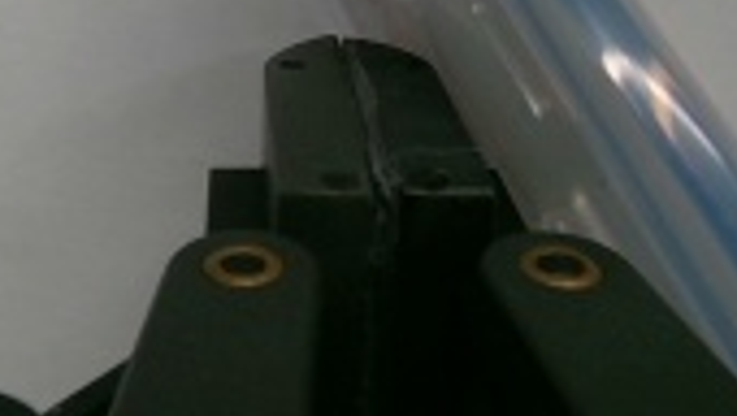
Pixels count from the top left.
Question: Quick one: depth of point (136, 15) (inches)? Tell me briefly.
Answer: Roughly 5.0 inches from the viewpoint.

Question: What is the distance between the camera and point (184, 210) (inches)? Tell me briefly.
Answer: Depth: 4.7 inches.

Question: Kindly provide the distance between point (184, 210) and point (166, 171). Use inches. Tell me briefly.
Answer: Roughly 0.2 inches.

